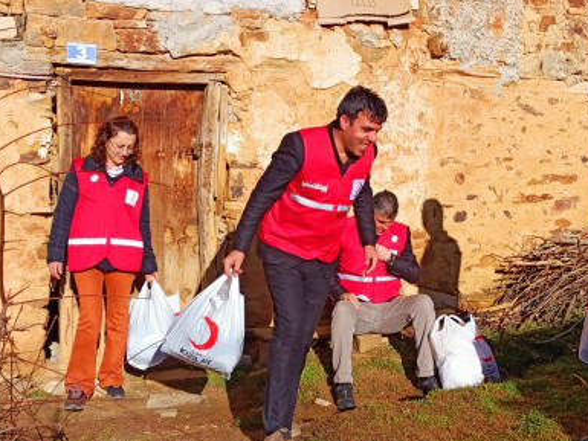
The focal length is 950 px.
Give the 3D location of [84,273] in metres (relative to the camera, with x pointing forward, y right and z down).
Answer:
(5.49, -1.20, 0.31)

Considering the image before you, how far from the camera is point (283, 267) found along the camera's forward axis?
4.54 metres

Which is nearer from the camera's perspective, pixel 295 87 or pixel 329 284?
pixel 329 284

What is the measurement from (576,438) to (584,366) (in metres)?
1.33

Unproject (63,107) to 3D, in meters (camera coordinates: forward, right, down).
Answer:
(5.96, -1.43, -0.70)

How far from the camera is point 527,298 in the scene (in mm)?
7008

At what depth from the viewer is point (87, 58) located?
19.6 ft

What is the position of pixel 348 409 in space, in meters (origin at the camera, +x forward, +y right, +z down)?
(5.37, 0.31, 1.08)

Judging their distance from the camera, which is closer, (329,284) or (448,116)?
(329,284)

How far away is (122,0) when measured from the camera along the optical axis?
6030 mm

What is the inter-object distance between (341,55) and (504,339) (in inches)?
90.9

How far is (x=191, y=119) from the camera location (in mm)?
6481

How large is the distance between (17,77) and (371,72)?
2.41 metres

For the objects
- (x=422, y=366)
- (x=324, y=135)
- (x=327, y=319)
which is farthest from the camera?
(x=327, y=319)

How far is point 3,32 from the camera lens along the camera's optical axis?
579cm

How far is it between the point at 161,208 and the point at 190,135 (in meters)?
0.54

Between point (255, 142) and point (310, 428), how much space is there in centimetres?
217

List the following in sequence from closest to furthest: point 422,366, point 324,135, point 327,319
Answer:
point 324,135
point 422,366
point 327,319

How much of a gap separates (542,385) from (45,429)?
2843mm

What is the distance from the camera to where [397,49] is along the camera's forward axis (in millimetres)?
6794

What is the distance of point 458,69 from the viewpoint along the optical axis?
22.9ft

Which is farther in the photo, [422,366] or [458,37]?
[458,37]

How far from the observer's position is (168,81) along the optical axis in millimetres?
6276
